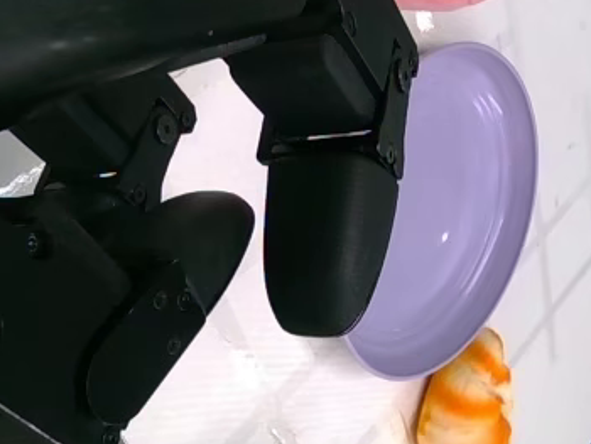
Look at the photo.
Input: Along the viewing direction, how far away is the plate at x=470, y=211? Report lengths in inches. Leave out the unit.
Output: 17.8
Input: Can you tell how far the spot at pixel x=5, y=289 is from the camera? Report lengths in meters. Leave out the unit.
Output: 0.086
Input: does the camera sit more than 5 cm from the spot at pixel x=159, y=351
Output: yes
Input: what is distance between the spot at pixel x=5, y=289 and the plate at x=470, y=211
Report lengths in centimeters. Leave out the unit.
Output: 39.6
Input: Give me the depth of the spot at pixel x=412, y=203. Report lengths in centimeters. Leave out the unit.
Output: 40.7
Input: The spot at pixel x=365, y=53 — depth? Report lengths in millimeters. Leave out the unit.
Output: 121
